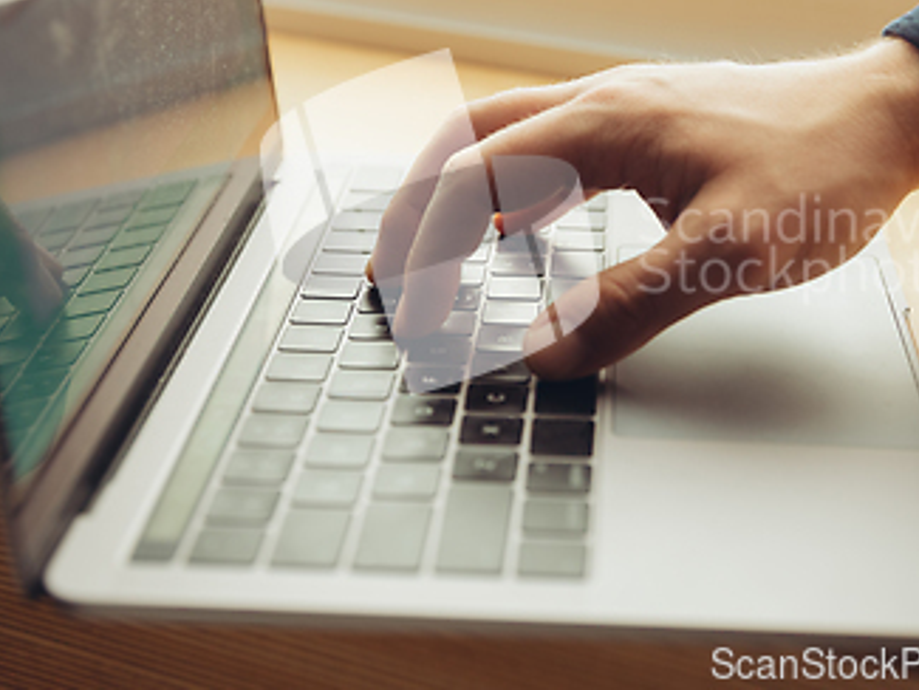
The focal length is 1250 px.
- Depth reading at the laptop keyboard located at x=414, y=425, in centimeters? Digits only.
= 44.9
